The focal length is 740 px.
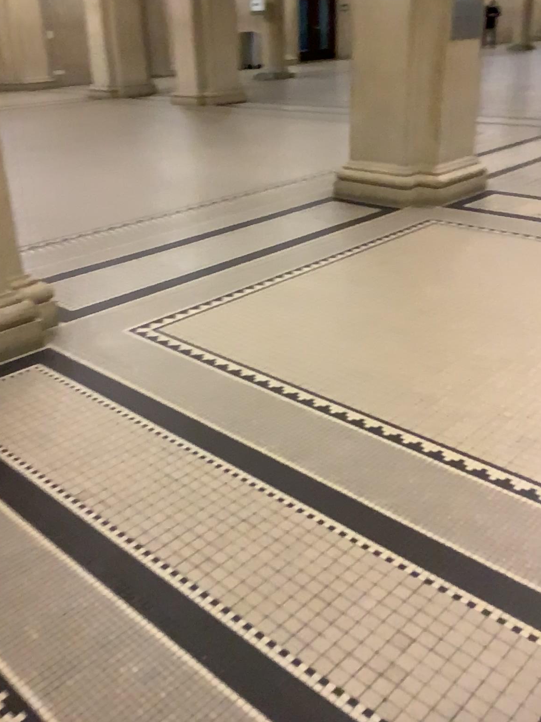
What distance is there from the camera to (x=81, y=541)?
2101mm

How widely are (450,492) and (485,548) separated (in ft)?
0.86

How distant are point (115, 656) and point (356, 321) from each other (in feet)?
6.98

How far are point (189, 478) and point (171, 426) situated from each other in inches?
13.6

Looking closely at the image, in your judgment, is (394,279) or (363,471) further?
(394,279)

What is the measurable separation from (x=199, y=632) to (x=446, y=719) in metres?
0.59

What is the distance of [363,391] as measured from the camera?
2867mm

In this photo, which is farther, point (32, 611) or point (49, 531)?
point (49, 531)

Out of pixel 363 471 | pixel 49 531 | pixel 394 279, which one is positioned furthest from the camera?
pixel 394 279

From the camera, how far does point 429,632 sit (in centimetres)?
176

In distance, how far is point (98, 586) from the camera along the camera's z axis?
193cm

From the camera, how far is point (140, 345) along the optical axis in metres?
3.32

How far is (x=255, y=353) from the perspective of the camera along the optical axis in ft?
10.6

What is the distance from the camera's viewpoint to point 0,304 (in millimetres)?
3264

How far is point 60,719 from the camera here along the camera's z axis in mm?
1575

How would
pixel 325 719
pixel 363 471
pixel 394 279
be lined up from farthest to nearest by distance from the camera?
1. pixel 394 279
2. pixel 363 471
3. pixel 325 719

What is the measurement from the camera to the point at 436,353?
10.4 feet

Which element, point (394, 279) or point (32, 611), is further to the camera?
point (394, 279)

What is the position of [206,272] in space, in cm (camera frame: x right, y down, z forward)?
(-37, -51, 422)

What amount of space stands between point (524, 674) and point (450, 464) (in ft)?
2.72

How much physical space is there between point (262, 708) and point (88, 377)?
1773 mm

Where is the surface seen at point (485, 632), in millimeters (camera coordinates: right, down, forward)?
(504, 634, 1758)

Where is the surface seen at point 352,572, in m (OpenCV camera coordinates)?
(0.22, 0.55, 1.96)
